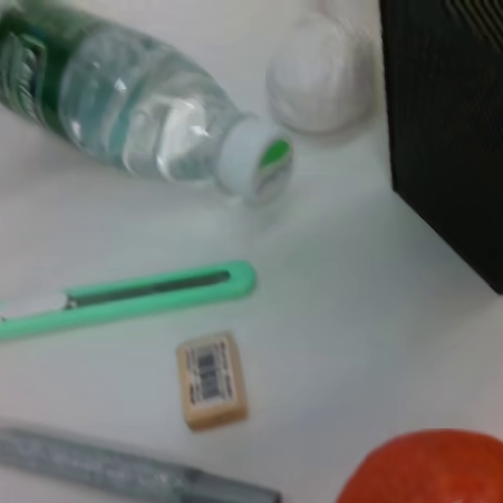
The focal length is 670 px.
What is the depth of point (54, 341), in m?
0.286
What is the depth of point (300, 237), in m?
0.295
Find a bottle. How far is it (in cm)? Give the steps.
Pixel: (102, 84)
Opposite edges: (102, 161), (155, 39)
Size in the image = sqrt((155 - 102)**2 + (161 - 39)**2) = 133 px
Actual size ~ 5.8 cm
Distance = focal length * actual size / size in the image = 670 * 5.8 / 133 = 29.2 cm
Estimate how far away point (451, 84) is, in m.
0.210
